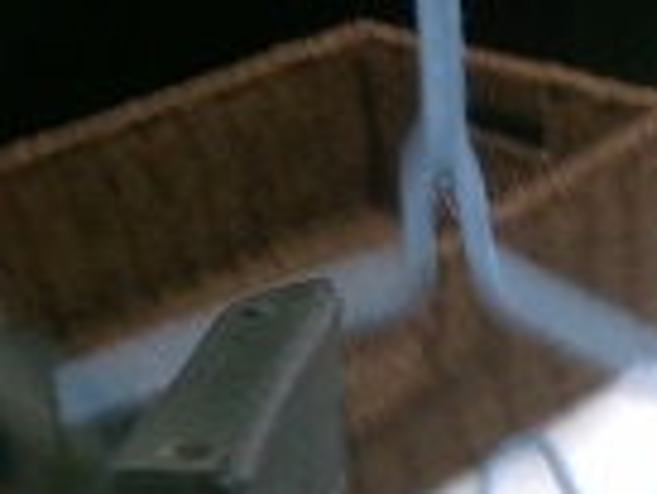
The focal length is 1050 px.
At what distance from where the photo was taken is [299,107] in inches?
25.04

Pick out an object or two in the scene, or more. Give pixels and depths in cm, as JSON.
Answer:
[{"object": "brown wicker basket", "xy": [558, 184], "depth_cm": 41.4}]

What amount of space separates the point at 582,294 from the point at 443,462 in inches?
3.71

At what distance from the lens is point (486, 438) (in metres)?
0.442

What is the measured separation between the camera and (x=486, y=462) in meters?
0.445

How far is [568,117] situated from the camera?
1.651 feet

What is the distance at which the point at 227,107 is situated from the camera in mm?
614

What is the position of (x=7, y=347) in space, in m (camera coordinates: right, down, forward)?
(-0.062, 0.020, 0.220)

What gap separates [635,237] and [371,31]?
255 mm

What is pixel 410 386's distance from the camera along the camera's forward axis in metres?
0.411

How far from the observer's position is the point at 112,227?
605 mm

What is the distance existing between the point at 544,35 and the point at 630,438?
39.56 inches

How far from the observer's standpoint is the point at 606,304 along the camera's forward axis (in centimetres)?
45.2

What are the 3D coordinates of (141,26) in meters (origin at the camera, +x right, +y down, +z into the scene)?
(-0.158, -0.193, 0.973)

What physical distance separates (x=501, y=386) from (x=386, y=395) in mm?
60
